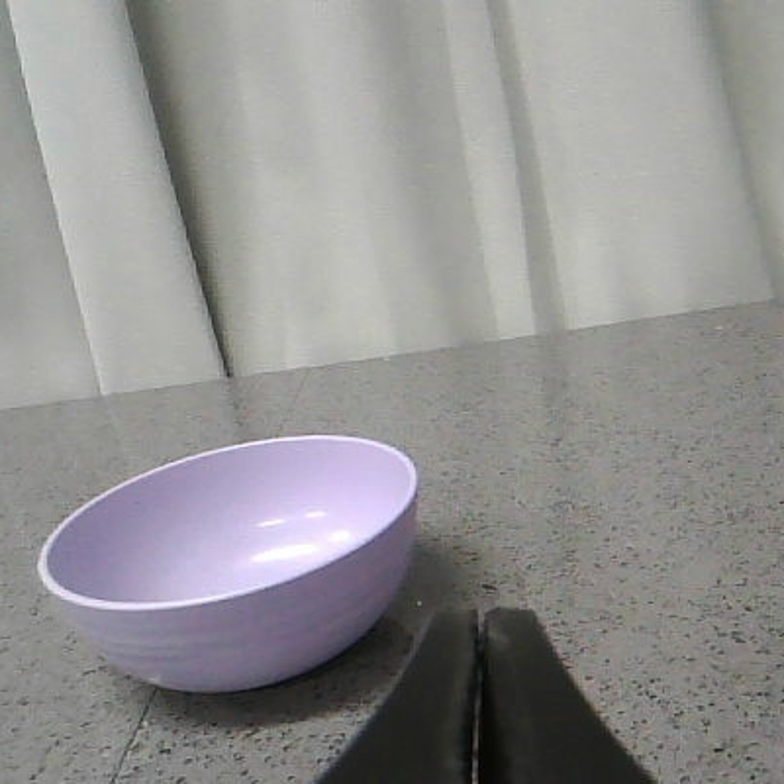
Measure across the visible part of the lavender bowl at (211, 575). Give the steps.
Real size ≈ 11.6 cm
Endpoints: (66, 617), (415, 517)
Apparent size = sqrt((415 - 66)^2 + (617 - 517)^2) = 363 px
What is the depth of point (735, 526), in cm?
40.9
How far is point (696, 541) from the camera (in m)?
0.40
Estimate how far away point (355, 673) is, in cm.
34.5
